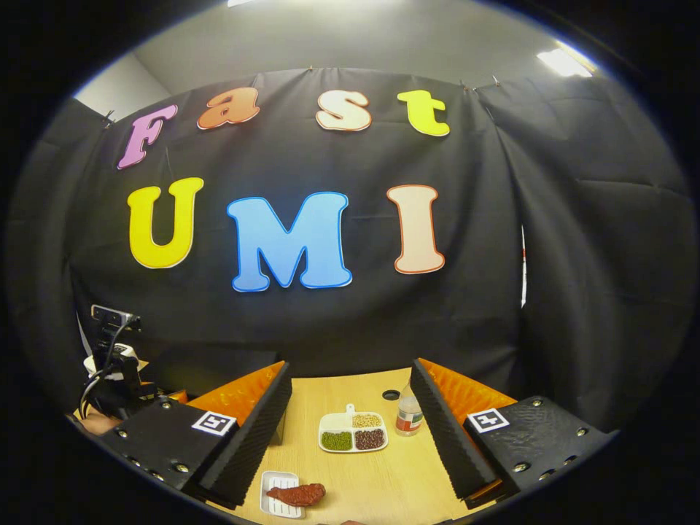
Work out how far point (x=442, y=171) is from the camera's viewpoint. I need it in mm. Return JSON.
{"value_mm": 673}
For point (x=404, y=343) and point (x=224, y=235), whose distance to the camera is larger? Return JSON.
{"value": "point (x=404, y=343)"}
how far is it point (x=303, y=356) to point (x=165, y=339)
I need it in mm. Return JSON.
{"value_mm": 496}
